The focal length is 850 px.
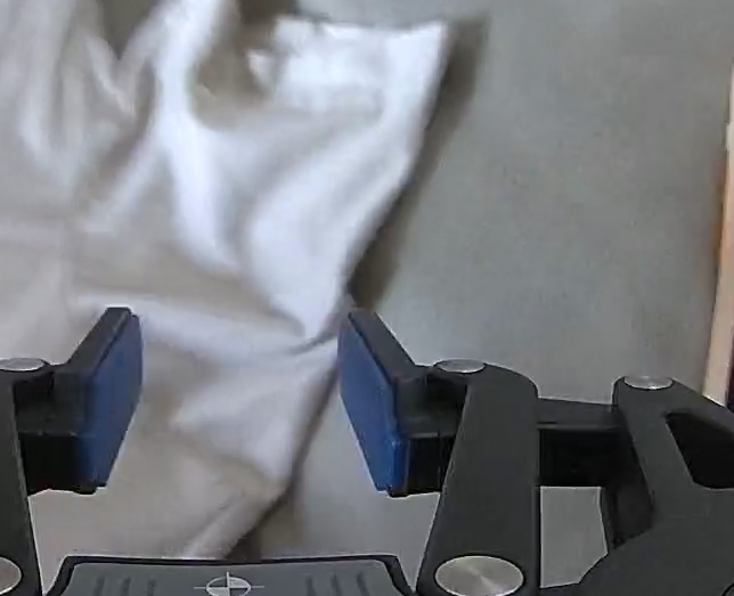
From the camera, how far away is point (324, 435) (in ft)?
0.707

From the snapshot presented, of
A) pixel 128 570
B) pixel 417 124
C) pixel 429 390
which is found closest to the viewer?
pixel 128 570

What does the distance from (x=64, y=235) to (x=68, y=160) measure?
0.033 meters

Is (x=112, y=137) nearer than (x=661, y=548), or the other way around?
(x=661, y=548)

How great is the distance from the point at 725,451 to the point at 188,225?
188 millimetres

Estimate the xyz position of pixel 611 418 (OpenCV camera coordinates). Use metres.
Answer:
(0.028, 0.014, 0.093)

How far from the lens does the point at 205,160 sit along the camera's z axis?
0.825ft

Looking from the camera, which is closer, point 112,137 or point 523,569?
point 523,569

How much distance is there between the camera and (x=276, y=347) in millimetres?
224

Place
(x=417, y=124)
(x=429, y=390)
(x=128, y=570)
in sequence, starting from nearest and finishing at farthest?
(x=128, y=570) < (x=429, y=390) < (x=417, y=124)

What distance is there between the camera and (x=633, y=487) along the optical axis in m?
0.081

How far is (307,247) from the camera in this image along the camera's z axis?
0.233 metres

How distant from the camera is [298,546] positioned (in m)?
0.204

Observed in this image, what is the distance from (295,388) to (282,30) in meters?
0.135

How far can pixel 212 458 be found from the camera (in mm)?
213

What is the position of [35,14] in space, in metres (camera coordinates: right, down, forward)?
(-0.132, -0.112, 0.307)

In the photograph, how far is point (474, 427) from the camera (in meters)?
0.087

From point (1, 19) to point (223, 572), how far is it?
1.034 ft

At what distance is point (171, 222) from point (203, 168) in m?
0.020

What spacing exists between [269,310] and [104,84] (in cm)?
11.6

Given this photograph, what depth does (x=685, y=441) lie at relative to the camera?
0.289 feet

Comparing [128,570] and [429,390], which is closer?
[128,570]

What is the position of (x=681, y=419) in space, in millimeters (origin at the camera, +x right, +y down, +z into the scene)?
(35, 14, 89)
